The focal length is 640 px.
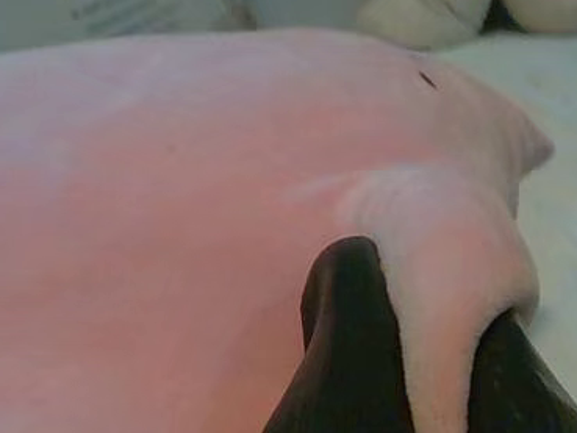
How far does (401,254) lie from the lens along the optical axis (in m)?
0.081

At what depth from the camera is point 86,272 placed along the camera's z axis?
137 millimetres

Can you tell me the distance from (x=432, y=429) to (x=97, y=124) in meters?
0.142

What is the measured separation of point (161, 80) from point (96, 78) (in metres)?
0.021

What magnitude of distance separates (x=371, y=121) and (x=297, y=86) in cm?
3.0

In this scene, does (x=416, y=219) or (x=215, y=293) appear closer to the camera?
(x=416, y=219)

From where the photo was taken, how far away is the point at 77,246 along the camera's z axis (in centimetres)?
14.4

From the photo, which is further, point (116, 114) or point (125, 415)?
point (116, 114)

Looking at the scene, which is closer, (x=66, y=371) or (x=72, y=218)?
(x=66, y=371)

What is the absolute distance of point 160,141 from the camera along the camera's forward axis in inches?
6.63

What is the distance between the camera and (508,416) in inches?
2.27

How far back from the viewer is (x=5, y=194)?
162 mm

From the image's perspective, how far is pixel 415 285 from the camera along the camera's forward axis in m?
0.074

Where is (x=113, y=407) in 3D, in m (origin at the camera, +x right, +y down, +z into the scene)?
(-0.028, 0.031, 0.107)

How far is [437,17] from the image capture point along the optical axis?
45.64 inches

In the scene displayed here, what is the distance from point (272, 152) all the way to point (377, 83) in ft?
0.154

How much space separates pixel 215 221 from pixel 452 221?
0.066 metres

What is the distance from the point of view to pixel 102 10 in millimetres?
883

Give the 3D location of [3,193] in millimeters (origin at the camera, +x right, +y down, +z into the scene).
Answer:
(-68, -5, 162)

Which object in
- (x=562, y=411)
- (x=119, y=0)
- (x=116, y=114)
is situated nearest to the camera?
(x=562, y=411)

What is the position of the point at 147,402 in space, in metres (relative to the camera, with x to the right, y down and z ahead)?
(-0.023, 0.030, 0.105)

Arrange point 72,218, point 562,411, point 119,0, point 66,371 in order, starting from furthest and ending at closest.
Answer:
point 119,0, point 72,218, point 66,371, point 562,411

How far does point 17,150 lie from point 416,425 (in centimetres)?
14.5
